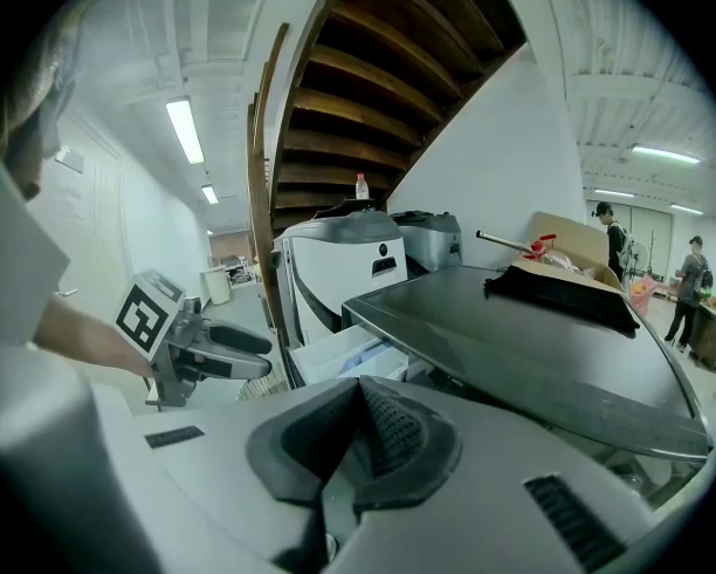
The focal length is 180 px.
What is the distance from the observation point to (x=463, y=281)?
43.6 cm

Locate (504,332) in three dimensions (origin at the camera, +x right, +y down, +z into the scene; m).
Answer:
(0.208, 0.064, 0.202)

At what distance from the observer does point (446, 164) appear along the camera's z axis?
4.028 ft

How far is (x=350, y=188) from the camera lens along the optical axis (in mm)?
1558

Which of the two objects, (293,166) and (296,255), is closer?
(296,255)

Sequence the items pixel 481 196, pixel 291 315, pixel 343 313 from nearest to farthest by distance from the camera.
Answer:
pixel 343 313 → pixel 291 315 → pixel 481 196

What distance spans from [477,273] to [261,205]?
156.2 cm

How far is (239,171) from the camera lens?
2.54 m

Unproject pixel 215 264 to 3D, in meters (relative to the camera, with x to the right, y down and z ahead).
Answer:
(-3.780, -0.614, 3.979)

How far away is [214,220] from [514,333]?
18.252 feet

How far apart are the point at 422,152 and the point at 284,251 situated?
149.2 centimetres

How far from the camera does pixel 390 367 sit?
0.26m

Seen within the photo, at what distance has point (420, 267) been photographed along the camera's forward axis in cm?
114.2

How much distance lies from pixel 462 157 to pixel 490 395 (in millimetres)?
1672

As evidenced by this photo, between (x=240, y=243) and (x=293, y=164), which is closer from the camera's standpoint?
(x=293, y=164)

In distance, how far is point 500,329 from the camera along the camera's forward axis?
0.21 meters

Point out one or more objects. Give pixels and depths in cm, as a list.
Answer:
- drawer (346, 349): 32.1 cm

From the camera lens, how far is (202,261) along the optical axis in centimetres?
353.8
